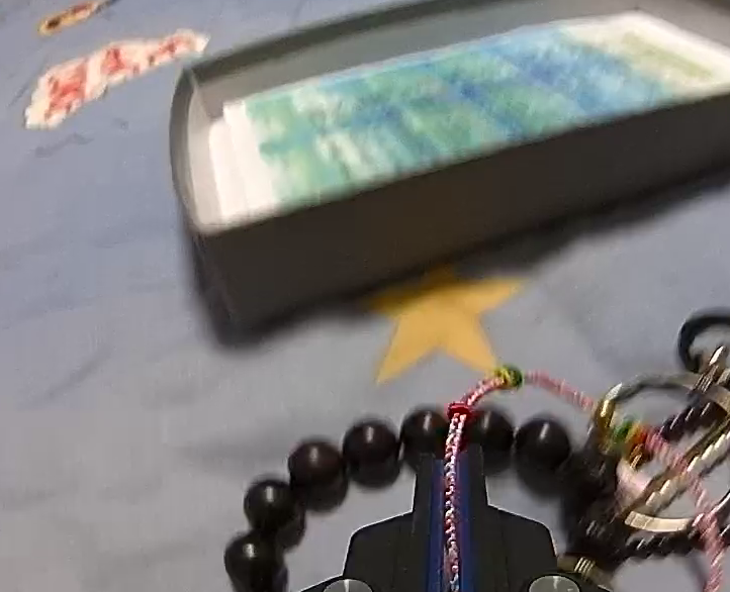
Camera distance of the grey shallow box @ 554,188 in inches? about 7.3 inches
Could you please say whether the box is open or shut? The box is open.
What's the depth of the surface at 257,389 in this frame in inches? about 6.8 inches
How far off is the grey shallow box @ 554,188 from the surface at 609,195 in inches? about 0.9 inches
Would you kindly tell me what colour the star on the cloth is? The star is yellow.
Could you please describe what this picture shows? A box holding a stack of white items with a blue and green printed top sits on a patterned cloth, with a string of dark round beads, a braided cord and some metal rings in front of it, near the black gripper.
depth check: the surface at 516,470 vs the surface at 131,302, which is farther the surface at 131,302
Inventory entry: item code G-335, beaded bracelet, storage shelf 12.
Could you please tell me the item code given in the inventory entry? The item code is G-335.
